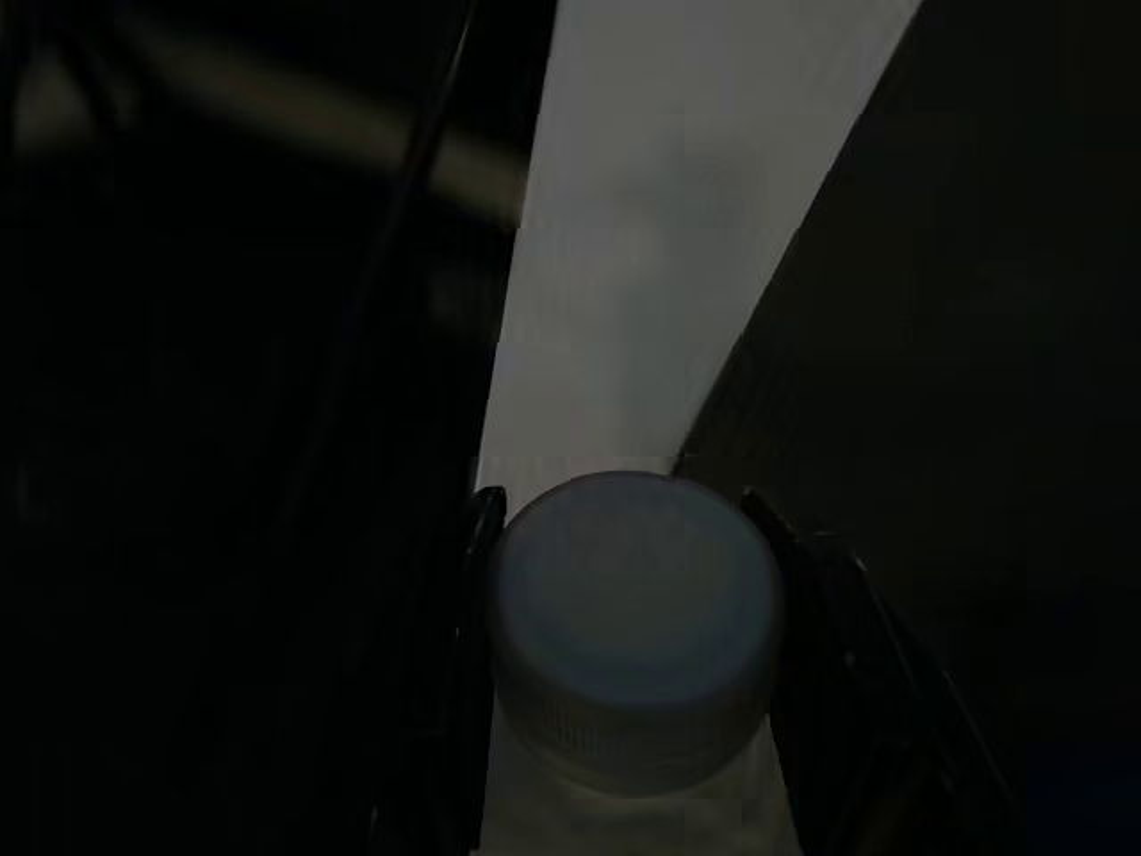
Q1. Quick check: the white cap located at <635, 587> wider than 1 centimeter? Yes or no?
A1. yes

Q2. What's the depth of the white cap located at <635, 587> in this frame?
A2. ~8.4 centimeters

